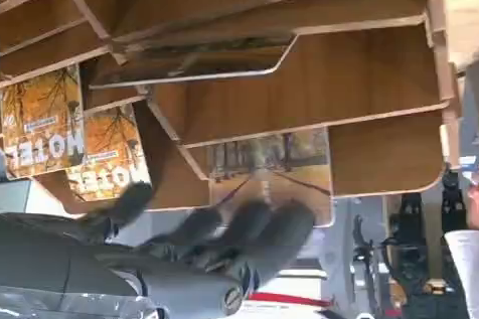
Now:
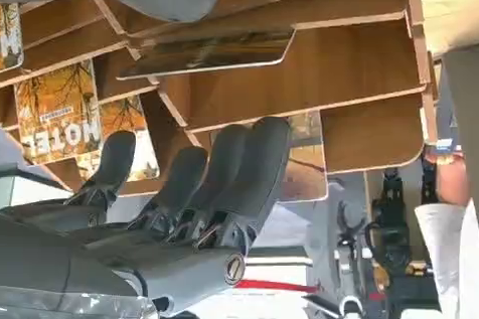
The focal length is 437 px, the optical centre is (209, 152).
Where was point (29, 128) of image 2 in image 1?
[13, 137]
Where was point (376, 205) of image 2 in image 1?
[394, 221]
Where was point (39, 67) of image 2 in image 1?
[20, 73]
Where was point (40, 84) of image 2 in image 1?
[26, 90]
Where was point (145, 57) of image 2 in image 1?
[129, 64]
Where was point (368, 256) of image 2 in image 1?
[385, 271]
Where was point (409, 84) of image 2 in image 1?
[428, 99]
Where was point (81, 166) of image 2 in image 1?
[71, 179]
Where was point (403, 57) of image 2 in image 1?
[421, 70]
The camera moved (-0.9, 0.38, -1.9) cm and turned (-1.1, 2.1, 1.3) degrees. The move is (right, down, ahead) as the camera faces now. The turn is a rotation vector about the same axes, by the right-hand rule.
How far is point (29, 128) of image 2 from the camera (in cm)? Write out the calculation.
In image 1: (13, 137)
Lens distortion: small
With the camera's turn undone = (13, 137) rotated by (1.1, -2.1, -1.3) degrees = (-7, 133)
Disparity in x = -7 - 29 = -36 px
Pixels from centre = -7 - 209 = -216 px
Depth = (focal length · move right - pixels from centre · move ahead) / disparity = (437 · (-0.9) - (-216) · (-1.9)) / (-36) = (-393.3 - 410.4) / (-36) = -803.7 / (-36) = 22.3 cm
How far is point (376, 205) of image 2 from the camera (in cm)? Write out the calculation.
In image 1: (394, 221)
Lens distortion: small
With the camera's turn undone = (394, 221) rotated by (1.1, -2.1, -1.3) degrees = (376, 208)
Disparity in y = 208 - 205 = 3 px, too small to triangulate
Depth by eye ≈ 215.9 cm
